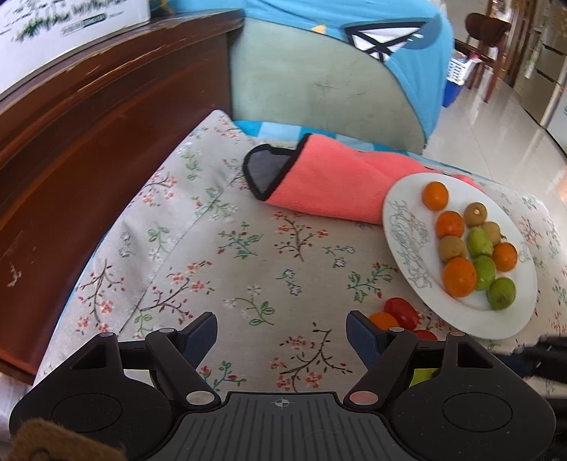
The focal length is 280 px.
Looking at this photo, what's the depth of the surface at 301,158? Measure in inches. No need to be exact. Format: JSON
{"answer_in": 11}
which one is more distant the surface at 409,299 or the surface at 59,229
Format: JSON
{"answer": "surface at 409,299"}
Estimate the distance between the camera and the surface at 309,194. Measure in inches. No need to be exact. Format: JSON
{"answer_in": 10}
The surface at 166,244 and the surface at 58,195: which is further from the camera? Format: JSON
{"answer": "surface at 166,244"}
Distance of the surface at 409,299 relative to the surface at 221,25? Measure in inches. No need to be exact. Format: JSON
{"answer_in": 14}
Depth of the surface at 221,25 from the viewer? Measure in inches. No need to be exact. Format: JSON
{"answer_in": 11}
